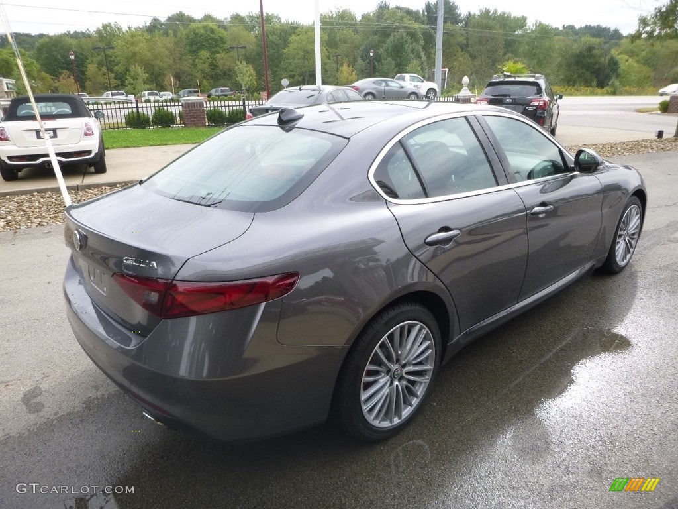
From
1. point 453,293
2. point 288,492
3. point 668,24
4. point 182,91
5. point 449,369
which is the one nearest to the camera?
point 288,492

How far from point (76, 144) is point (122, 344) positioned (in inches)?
339

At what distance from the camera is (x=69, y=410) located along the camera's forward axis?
2865 millimetres

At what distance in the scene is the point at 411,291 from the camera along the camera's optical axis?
95.0 inches

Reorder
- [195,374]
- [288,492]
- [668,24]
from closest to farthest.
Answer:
[195,374] → [288,492] → [668,24]

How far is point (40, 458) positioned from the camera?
8.18ft

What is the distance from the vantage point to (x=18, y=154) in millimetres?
9039

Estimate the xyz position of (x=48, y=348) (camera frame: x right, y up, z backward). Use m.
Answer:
(-2.01, -0.65, -3.54)

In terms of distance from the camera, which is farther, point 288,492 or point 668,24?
point 668,24

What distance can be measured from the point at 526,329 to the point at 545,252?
0.70 m

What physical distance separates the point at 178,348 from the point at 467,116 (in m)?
2.20

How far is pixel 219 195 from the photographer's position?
2.47 metres

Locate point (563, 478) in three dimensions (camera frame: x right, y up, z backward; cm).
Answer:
(102, -102, -233)

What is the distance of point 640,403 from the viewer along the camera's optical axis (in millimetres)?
2877

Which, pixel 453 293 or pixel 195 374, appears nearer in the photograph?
pixel 195 374

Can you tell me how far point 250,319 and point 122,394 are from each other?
1.55m

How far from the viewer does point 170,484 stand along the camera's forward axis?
2316 mm

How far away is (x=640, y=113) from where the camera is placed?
90.9 feet

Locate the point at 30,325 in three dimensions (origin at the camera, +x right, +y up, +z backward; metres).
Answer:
(-2.34, -0.53, -3.88)

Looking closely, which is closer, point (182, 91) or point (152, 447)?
point (152, 447)

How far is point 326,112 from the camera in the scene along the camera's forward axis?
3127 mm

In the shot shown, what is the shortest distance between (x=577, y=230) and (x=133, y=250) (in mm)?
2976

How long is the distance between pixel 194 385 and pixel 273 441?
862 mm
